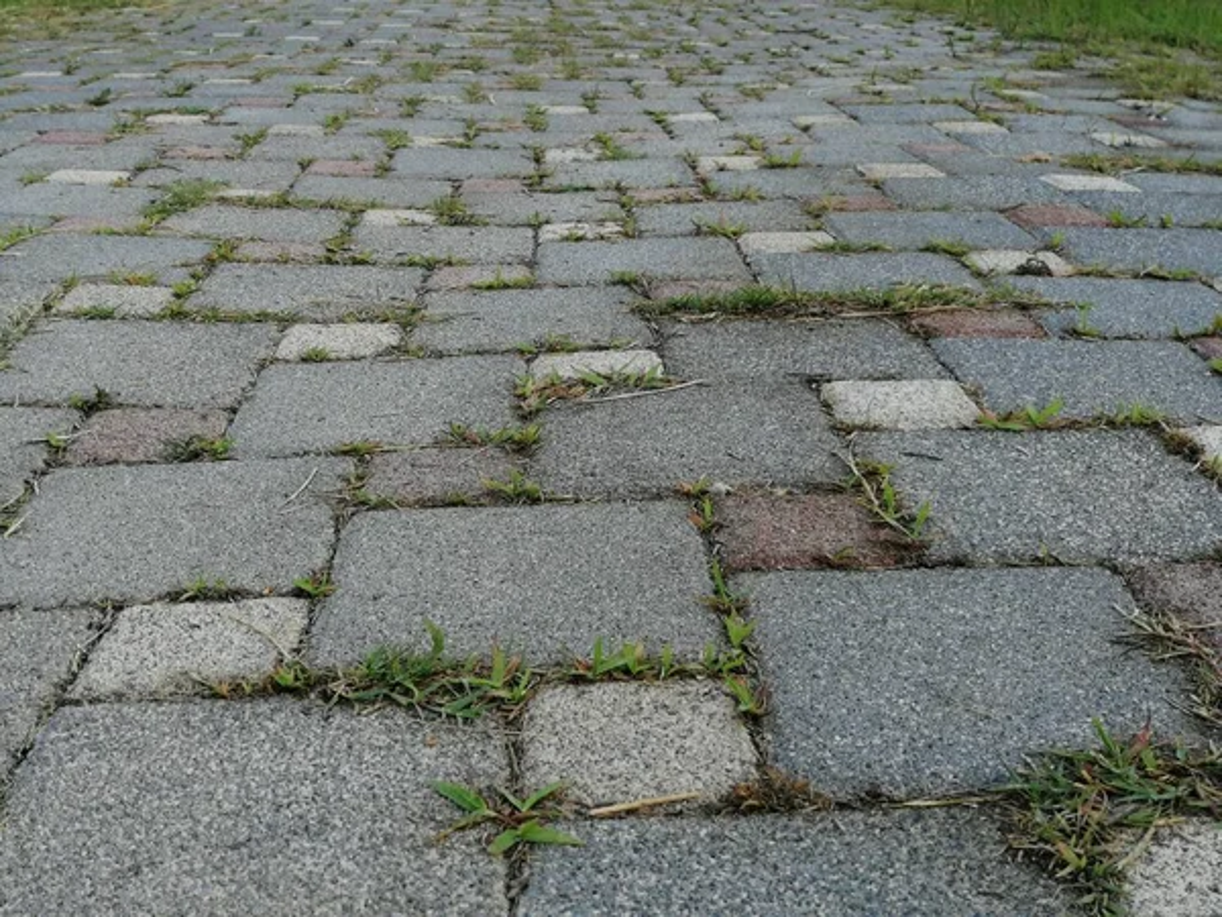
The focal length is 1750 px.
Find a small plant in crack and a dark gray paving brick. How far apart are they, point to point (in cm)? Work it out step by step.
Small plant in crack: pixel (508, 816), depth ≈ 71.7 cm
Dark gray paving brick: pixel (948, 675), depth ≈ 79.1 cm
Gap in the image plane ≈ 20.0 cm
Depth gap = 79.1 − 71.7 = 7.4 cm
Total distance = √(gap in the image plane² + depth gap²) = √(20.0² + 7.4²) = 21.3 cm
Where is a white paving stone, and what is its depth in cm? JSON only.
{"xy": [192, 646], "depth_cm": 81.1}
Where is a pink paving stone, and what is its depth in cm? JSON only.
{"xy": [805, 532], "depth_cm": 90.6}
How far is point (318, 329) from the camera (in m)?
1.179
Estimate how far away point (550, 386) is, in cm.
107.7
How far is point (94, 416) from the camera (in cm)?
103.8
